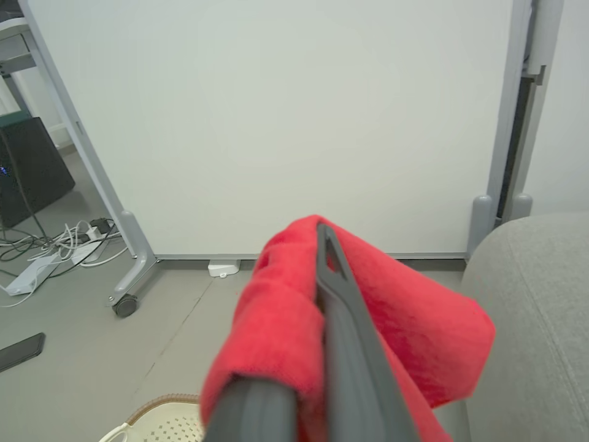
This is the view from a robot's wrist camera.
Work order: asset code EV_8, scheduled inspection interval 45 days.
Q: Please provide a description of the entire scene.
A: A dark grey gripper holds a piece of red fabric in front of a large white board on a wheeled frame. Tangled cables and a dark object lie on the grey floor to the left, and a light grey upholstered piece of furniture stands on the right. Part of a cream-coloured perforated basket is visible at the bottom.
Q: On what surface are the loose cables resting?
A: They are resting on a grey floor.
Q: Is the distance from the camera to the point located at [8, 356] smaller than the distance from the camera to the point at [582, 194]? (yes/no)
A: no
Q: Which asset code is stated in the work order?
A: The stated asset code is EV_8.
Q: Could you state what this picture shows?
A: The picture shows a gripper holding a red cloth indoors, with a large white panel behind it.
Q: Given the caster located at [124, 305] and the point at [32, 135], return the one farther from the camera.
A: the point at [32, 135]
